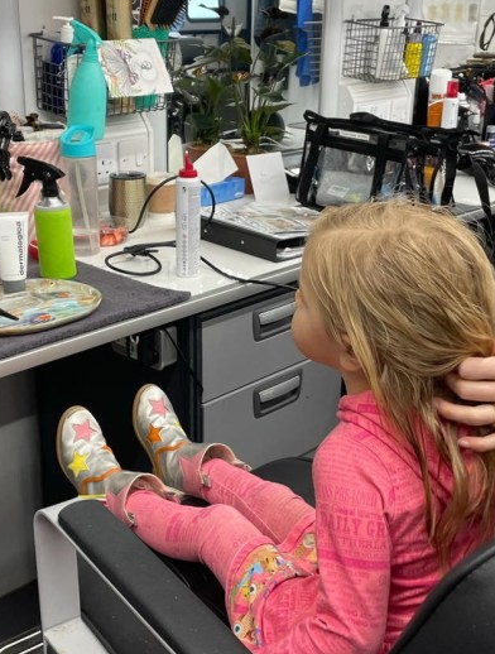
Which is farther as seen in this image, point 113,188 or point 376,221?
point 113,188

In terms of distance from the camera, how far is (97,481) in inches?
58.2

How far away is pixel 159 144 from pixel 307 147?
1.31 feet

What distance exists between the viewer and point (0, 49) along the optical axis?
6.57 ft

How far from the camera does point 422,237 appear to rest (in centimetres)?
103

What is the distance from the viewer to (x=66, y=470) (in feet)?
5.05

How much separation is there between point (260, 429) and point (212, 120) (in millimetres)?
941

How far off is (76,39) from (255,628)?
1445mm

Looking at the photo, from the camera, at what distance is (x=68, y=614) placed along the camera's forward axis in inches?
47.1

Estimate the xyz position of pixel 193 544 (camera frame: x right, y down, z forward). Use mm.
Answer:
(-77, 312, 1262)

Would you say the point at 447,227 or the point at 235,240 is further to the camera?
the point at 235,240

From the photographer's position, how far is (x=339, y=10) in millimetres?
2812

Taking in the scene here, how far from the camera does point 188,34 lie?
2.47 metres

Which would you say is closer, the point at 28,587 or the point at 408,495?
the point at 408,495

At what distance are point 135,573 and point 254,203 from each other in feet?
4.84

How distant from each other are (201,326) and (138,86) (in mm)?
733

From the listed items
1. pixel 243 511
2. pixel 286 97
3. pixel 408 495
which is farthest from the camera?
pixel 286 97

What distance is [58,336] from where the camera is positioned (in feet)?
4.92

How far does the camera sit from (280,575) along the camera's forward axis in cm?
115

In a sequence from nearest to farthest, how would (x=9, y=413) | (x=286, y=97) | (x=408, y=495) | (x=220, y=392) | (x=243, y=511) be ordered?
(x=408, y=495)
(x=243, y=511)
(x=220, y=392)
(x=9, y=413)
(x=286, y=97)

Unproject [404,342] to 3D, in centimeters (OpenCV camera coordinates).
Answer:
(18, 2, 101)

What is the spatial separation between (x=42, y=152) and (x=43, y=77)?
0.27 metres

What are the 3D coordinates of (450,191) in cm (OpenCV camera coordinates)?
(53, -35, 230)
